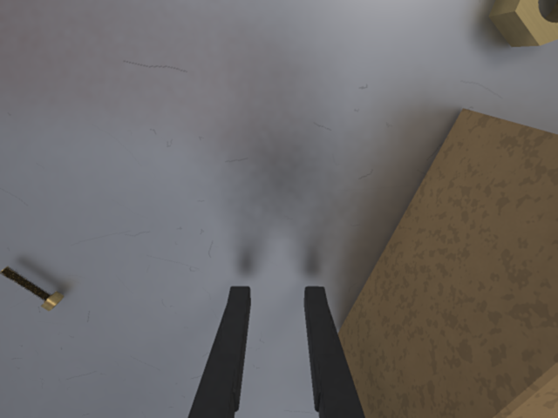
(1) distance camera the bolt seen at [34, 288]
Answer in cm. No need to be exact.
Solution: 12 centimetres
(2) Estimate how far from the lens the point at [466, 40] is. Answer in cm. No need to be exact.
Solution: 8 centimetres
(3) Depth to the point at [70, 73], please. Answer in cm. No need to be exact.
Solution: 8 centimetres
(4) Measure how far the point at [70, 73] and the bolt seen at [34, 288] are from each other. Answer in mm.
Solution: 88 millimetres
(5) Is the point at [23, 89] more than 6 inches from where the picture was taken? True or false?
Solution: false
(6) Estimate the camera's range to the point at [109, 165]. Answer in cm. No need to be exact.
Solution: 10 centimetres
